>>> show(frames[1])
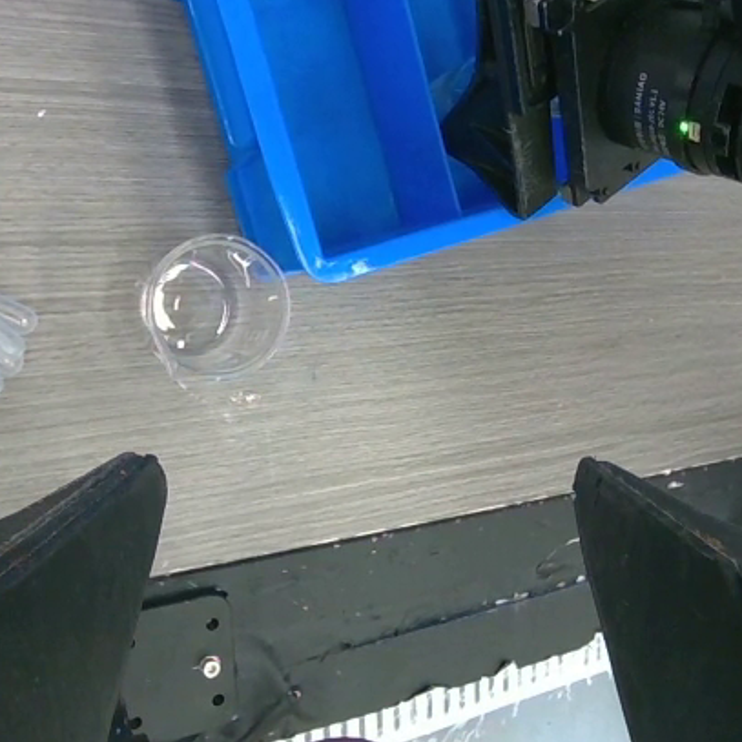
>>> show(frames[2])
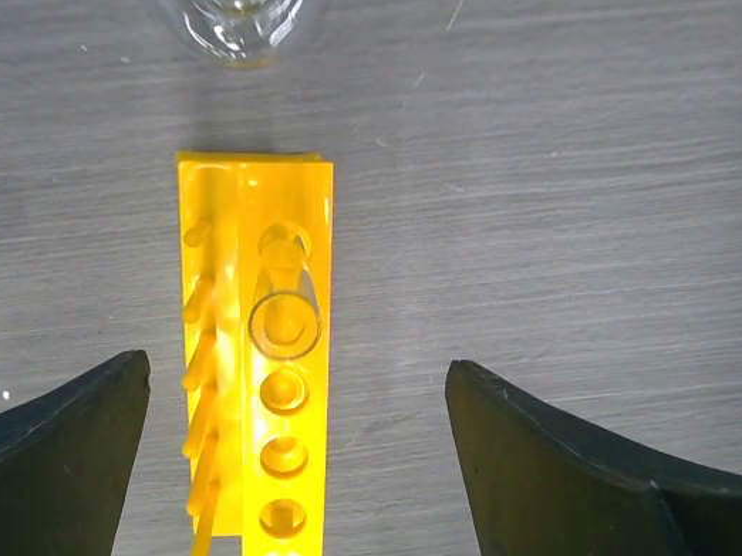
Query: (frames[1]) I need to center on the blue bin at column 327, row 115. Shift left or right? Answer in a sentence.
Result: I'd say left.
